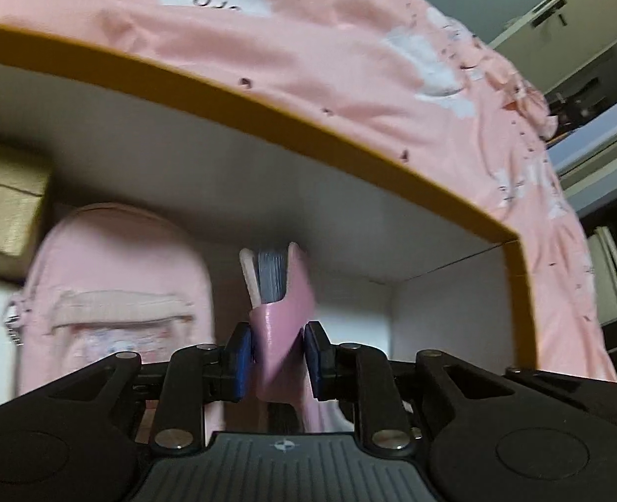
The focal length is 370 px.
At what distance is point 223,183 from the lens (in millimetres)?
149

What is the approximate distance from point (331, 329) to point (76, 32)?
0.250 metres

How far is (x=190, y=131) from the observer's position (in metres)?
0.118

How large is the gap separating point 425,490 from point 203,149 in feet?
0.406

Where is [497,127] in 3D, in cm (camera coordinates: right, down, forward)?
(42.8, -27.0, 71.4)

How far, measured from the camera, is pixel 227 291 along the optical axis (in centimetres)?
19.9

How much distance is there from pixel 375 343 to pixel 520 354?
0.347 ft

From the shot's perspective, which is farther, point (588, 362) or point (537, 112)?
point (537, 112)

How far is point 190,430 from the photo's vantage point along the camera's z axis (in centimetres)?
6.0

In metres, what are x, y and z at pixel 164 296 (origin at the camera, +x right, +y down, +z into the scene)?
(-0.062, 0.020, 0.150)

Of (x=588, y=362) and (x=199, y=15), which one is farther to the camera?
(x=588, y=362)

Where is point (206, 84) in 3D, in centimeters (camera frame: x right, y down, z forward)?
(-3.0, -5.0, 9.9)

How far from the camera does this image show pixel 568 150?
2.663 metres

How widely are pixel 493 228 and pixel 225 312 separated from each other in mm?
154

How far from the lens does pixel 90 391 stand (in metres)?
0.071

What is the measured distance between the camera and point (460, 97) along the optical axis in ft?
1.937

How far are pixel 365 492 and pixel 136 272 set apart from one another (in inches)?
5.31

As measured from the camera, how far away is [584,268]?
68.7 centimetres

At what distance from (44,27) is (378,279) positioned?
281mm

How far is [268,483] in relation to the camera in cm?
5.0

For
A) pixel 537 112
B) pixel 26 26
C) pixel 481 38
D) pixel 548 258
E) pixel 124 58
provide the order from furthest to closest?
pixel 481 38 → pixel 537 112 → pixel 548 258 → pixel 26 26 → pixel 124 58

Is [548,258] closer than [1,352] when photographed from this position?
No

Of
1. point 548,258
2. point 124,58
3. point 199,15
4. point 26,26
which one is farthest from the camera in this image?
point 548,258
